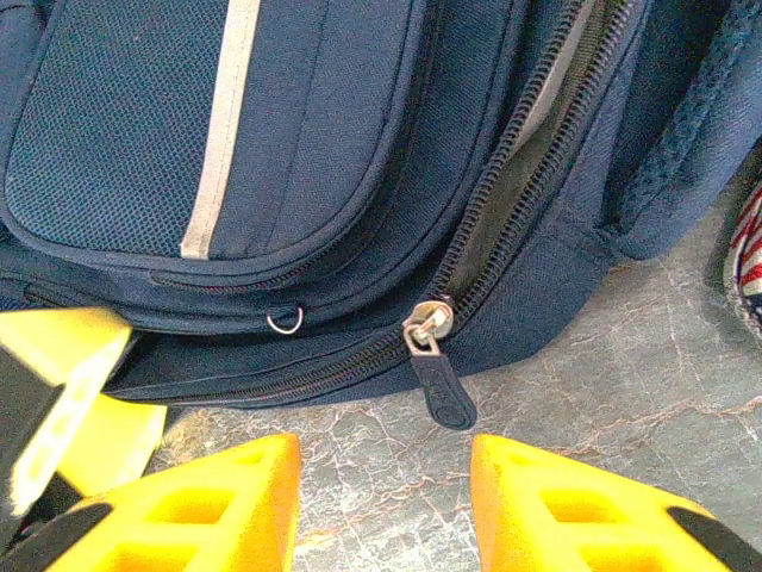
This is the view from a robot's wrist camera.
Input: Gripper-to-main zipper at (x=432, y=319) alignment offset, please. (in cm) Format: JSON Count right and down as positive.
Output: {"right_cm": 1.2, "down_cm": -1.1}
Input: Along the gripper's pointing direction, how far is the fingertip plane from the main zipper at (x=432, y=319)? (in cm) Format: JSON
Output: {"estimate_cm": 3.5}
